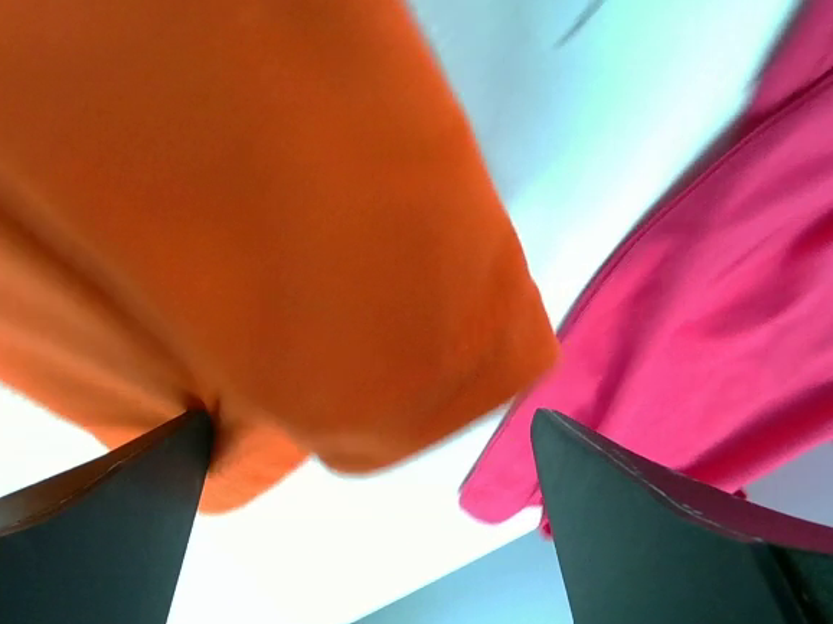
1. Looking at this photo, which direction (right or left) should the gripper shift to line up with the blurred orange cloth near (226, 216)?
Left.
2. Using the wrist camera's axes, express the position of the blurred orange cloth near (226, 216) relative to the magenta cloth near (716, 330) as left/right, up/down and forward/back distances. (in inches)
Left: 5.9 inches / up: 0.8 inches / back: 3.0 inches.
